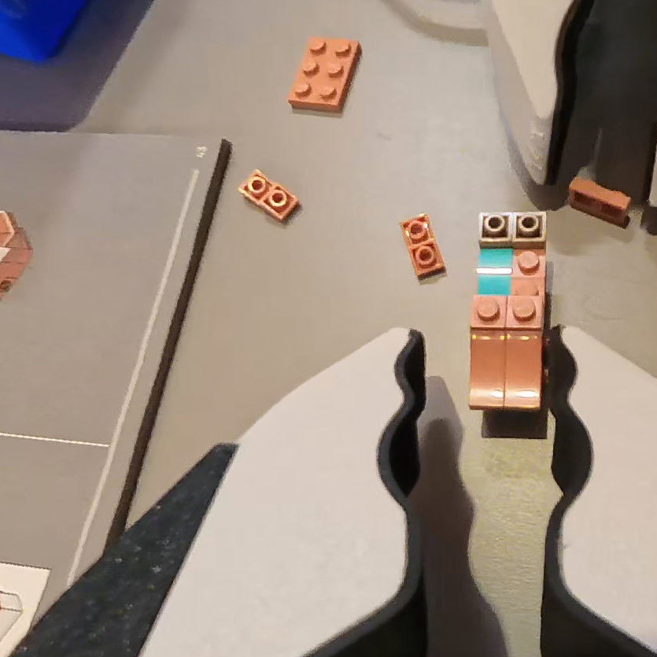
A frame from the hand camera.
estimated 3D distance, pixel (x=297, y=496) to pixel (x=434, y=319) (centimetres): 8.9
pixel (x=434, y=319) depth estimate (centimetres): 16.5
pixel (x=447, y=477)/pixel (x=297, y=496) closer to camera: pixel (x=297, y=496)
